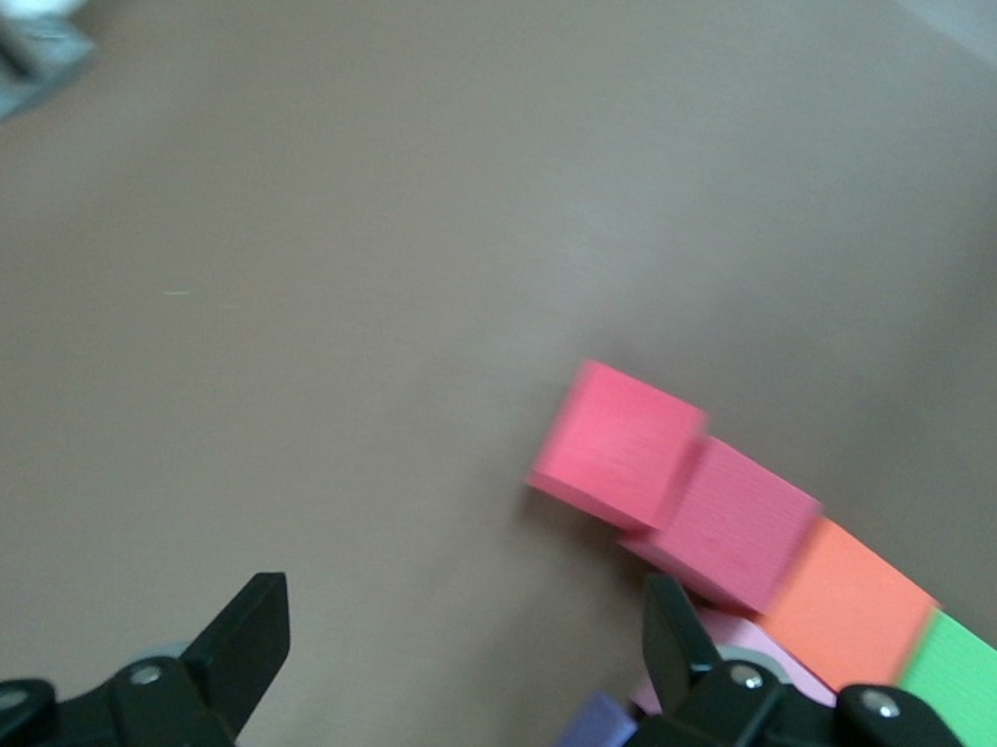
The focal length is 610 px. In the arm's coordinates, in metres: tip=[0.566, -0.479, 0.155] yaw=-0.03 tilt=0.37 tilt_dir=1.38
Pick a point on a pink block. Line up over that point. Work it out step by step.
Pink block: pixel (614, 458)
Where the gripper would land: (468, 581)
Offset right in the image ≈ 0.068 m
Offset up in the image ≈ 0.056 m
Image right, in the arm's axes = (cos(yaw), sin(yaw)) = (cos(-0.03), sin(-0.03)) = (1.000, -0.030)
Image up, in the arm's axes = (-sin(yaw), cos(yaw)) = (0.030, 1.000)
Move = offset right * image right + offset up * image up = 0.068 * (1.000, -0.030) + 0.056 * (0.030, 1.000) = (0.070, 0.054) m
New position = tip + move = (0.566, -0.479) + (0.070, 0.054) = (0.636, -0.425) m
Length of the move = sqrt(0.070^2 + 0.054^2) = 0.088 m
Lined up before the move (within 0.02 m)? 0.088 >= 0.02, so no
